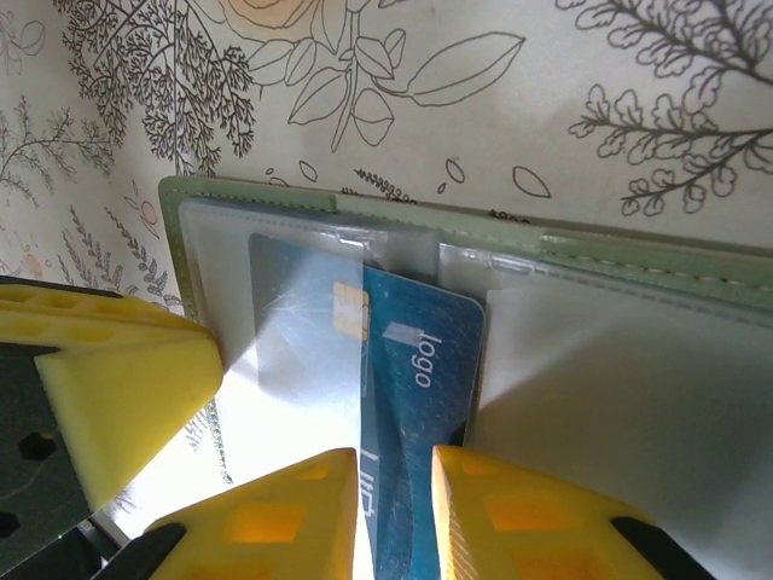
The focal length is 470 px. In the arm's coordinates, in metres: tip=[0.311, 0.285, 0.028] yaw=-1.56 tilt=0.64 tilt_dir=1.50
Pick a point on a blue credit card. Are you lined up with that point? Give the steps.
Blue credit card: pixel (423, 363)
Where the gripper would land if it went straight down: (417, 447)
Offset right in the picture ≈ 0.000 m
Offset up in the picture ≈ 0.020 m
Picture right, in the arm's axes = (cos(yaw), sin(yaw)) = (cos(-1.56), sin(-1.56)) = (0.011, -1.000)
Picture up, in the arm's axes = (-sin(yaw), cos(yaw)) = (1.000, 0.011)
Move = offset right × picture right + offset up × picture up = 0.000 × (0.011, -1.000) + 0.020 × (1.000, 0.011) = (0.020, 0.000) m
Target = tip + move = (0.311, 0.285) + (0.020, 0.000) = (0.331, 0.285) m
Distance to move = √(0.020² + 0.000²) = 0.02000 m
Lined up (within 0.02 m)? 0.02000 ≥ 0.02, so no
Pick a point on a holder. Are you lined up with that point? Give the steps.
Holder: pixel (676, 260)
Where the gripper would land if it went straight down: (417, 447)
Offset right in the picture ≈ 0.039 m
Offset up in the picture ≈ 0.047 m
Picture right, in the arm's axes = (cos(yaw), sin(yaw)) = (cos(-1.56), sin(-1.56)) = (0.011, -1.000)
Picture up, in the arm's axes = (-sin(yaw), cos(yaw)) = (1.000, 0.011)
Move = offset right × picture right + offset up × picture up = 0.039 × (0.011, -1.000) + 0.047 × (1.000, 0.011) = (0.047, -0.038) m
Target = tip + move = (0.311, 0.285) + (0.047, -0.038) = (0.358, 0.247) m
Distance to move = √(0.047² + (-0.038)²) = 0.060 m
Lined up (within 0.02 m)? 0.060 ≥ 0.02, so no
